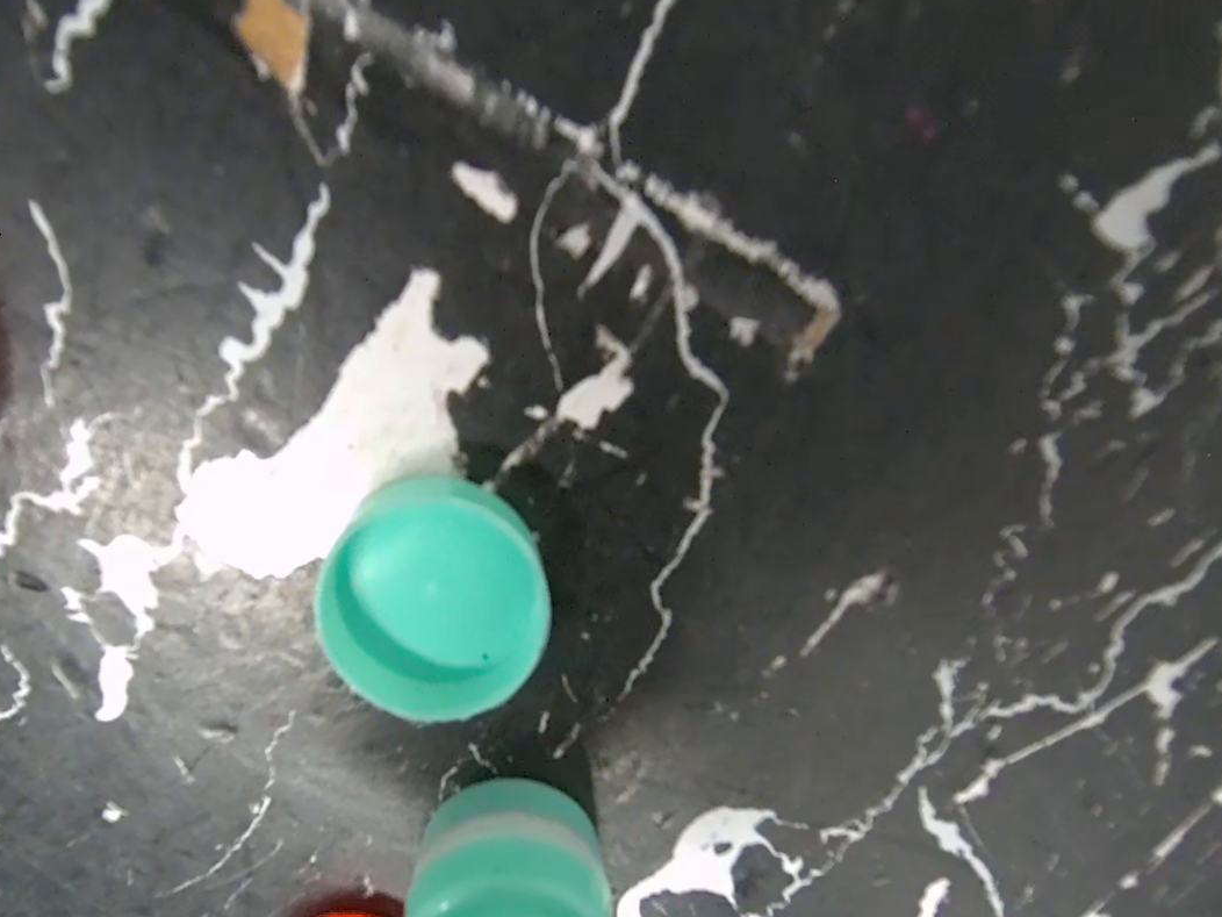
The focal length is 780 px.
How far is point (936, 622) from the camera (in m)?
0.097
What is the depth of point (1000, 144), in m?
0.076
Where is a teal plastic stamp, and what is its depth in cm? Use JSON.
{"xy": [508, 882], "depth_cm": 9.0}
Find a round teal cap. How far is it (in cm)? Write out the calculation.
Position in the image: (432, 597)
Endpoints: (372, 704), (504, 500)
Apparent size = √((504 - 372)² + (704 - 500)²) = 243 px
Actual size ≈ 2.8 cm
Distance from the camera = focal length × actual size / apparent size = 780 × 2.8 / 243 = 9.0 cm
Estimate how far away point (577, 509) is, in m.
0.091
